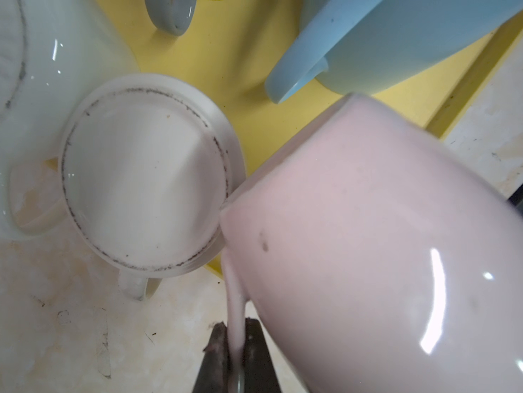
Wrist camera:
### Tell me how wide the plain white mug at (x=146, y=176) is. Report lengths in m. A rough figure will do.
0.08 metres

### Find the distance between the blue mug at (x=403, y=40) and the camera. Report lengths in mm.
94 millimetres

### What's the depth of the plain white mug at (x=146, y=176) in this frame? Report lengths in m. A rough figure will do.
0.10 metres

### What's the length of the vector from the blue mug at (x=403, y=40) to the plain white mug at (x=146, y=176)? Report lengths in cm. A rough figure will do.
11 centimetres

